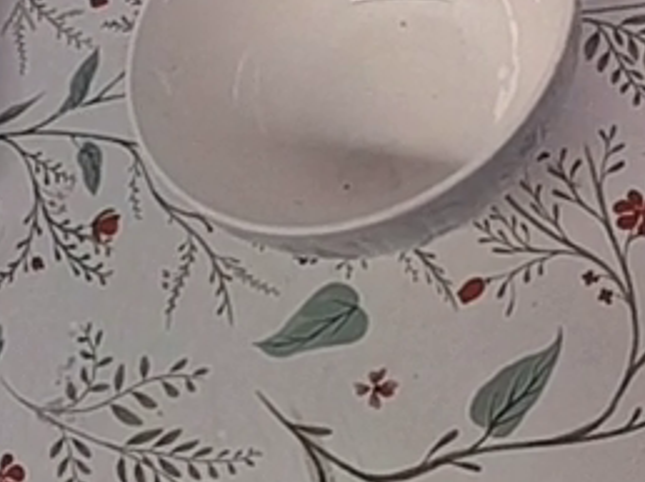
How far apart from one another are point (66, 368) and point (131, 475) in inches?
1.82

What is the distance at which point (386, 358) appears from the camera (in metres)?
0.23

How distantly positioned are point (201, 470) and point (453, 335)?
0.08 metres

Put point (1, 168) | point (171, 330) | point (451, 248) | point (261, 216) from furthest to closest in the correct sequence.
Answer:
point (1, 168) → point (171, 330) → point (451, 248) → point (261, 216)

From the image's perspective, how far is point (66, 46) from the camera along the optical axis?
329mm

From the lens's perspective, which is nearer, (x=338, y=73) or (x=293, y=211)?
(x=293, y=211)

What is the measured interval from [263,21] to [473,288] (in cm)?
9.7

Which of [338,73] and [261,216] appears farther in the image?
[338,73]

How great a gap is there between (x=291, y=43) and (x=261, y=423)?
0.11 m

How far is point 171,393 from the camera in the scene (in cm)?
25.5

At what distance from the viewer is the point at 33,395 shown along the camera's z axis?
0.899ft

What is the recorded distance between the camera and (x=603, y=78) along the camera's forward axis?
0.792 ft

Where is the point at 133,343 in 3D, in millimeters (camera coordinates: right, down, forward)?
(-60, 32, 266)

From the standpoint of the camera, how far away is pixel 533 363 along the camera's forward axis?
219 millimetres

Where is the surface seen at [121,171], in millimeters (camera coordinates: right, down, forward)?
(-70, -25, 294)

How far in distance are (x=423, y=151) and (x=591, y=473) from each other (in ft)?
0.33

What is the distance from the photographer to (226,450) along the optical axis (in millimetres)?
241

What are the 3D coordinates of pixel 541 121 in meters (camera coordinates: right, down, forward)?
(0.048, -0.027, 0.183)

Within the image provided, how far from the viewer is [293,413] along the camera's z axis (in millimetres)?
238

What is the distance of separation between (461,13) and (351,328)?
96 mm

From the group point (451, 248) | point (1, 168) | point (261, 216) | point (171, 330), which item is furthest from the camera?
point (1, 168)

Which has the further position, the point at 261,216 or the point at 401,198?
the point at 401,198

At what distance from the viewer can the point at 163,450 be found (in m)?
0.25
